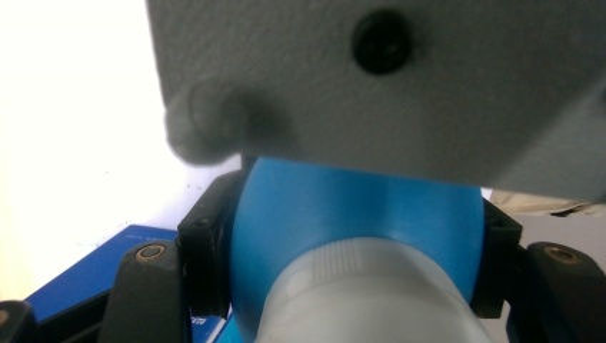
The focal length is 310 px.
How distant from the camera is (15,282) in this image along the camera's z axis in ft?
1.259

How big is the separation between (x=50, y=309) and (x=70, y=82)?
0.217 metres

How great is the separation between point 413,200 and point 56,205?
1.374ft

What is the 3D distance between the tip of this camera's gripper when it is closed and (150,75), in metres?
0.272

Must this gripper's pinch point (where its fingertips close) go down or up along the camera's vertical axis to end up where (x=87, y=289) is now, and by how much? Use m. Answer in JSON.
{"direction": "down", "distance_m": 0.086}

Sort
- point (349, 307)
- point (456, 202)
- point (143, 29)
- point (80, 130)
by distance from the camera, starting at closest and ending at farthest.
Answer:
point (349, 307) < point (456, 202) < point (143, 29) < point (80, 130)

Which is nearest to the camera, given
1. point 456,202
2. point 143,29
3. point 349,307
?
point 349,307

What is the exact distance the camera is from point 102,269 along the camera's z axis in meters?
0.270

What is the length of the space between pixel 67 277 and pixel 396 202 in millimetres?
299

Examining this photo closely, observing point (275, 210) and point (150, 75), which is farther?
point (150, 75)

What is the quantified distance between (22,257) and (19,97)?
0.195m

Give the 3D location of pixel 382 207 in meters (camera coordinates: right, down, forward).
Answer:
(0.016, 0.007, 0.064)

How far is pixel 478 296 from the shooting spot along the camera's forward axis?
0.253 feet

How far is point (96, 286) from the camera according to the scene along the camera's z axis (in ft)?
0.813

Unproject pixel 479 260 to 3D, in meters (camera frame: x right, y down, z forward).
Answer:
(0.043, 0.021, 0.075)

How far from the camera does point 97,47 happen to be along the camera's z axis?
11.82 inches

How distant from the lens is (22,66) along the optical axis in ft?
1.011

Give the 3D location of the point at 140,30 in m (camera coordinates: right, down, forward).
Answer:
(-0.155, -0.135, 0.294)

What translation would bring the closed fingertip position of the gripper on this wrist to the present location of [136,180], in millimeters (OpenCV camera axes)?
(-193, 2, 225)

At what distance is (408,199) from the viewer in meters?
0.065

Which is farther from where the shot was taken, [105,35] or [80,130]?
[80,130]

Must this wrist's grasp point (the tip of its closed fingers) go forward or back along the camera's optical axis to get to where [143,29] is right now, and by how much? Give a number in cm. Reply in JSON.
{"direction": "forward", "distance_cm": 18.0}

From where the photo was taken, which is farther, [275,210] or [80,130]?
[80,130]

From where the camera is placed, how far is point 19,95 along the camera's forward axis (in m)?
0.316

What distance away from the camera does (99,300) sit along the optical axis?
2.60 inches

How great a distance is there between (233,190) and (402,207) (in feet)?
0.161
